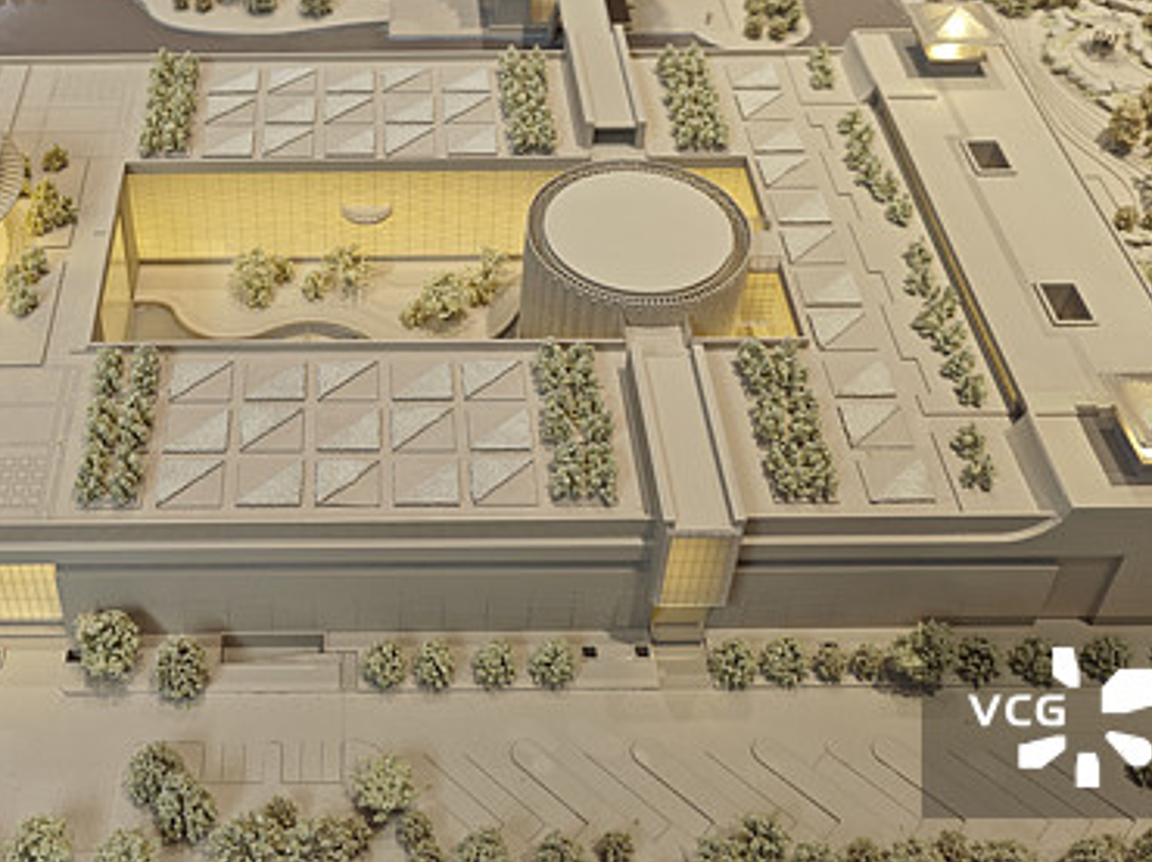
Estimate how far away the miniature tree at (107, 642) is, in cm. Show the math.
Edges: (107, 608), (107, 685)
True span ≈ 4.3 cm
Span in the image = 685 − 608 = 77 px
Focal length ≈ 1660 px
Depth = focal length × true span / span in the image = 1660 × 4.3 / 77 = 92.7 cm
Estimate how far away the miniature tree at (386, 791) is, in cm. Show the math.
Edges: (377, 754), (377, 828)
True span ≈ 3.8 cm
Span in the image = 828 − 754 = 74 px
Depth = focal length × true span / span in the image = 1660 × 3.8 / 74 = 85.2 cm
